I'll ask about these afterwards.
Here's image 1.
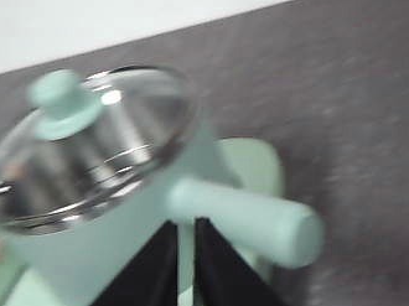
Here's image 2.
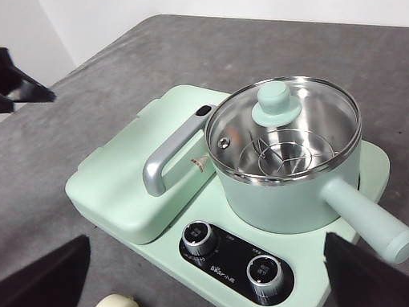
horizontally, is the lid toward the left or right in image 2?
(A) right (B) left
A
